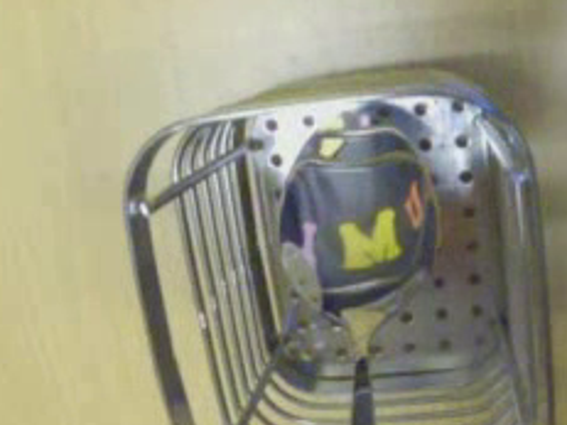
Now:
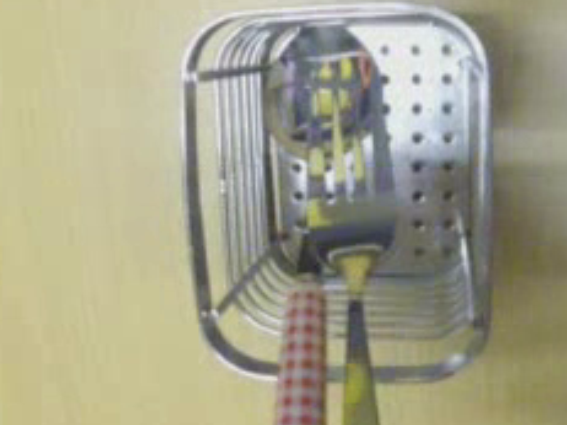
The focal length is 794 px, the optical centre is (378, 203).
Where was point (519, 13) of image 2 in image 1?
[537, 47]
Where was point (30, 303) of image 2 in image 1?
[14, 415]
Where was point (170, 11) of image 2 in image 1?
[120, 67]
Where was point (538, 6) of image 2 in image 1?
[560, 36]
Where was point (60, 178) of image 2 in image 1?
[23, 278]
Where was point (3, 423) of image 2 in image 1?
out of view
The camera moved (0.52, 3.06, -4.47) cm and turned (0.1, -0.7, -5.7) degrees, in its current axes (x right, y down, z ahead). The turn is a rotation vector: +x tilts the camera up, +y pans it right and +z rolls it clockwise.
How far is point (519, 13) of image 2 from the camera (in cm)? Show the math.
Match in image 1: (537, 47)
Lens distortion: too large to triangulate
Depth by eye ≈ 27.8 cm
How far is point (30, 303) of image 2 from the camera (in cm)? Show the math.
Match in image 1: (14, 415)
Lens distortion: too large to triangulate
Depth by eye ≈ 31.9 cm
